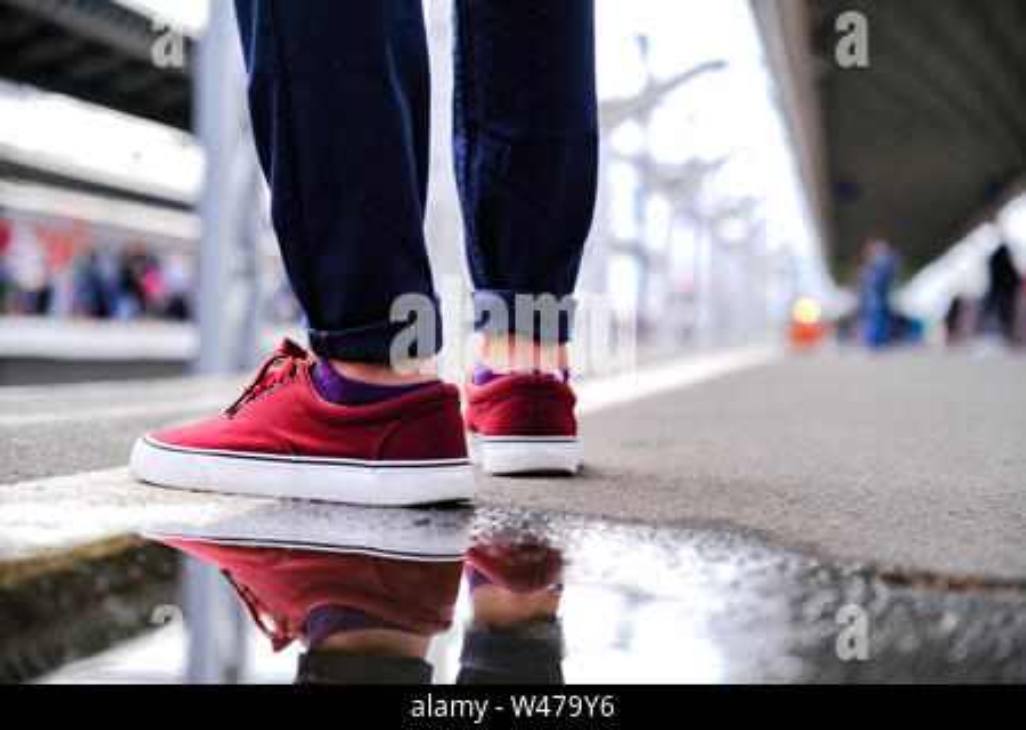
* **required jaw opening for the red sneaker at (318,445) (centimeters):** 11.3
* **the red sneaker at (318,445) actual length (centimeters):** 26.1
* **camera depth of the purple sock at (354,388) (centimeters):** 116.5
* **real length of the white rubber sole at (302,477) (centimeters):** 27.2
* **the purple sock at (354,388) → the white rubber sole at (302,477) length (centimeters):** 8.2
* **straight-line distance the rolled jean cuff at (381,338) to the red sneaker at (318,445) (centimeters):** 10.0
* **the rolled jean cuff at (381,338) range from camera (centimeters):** 115.6
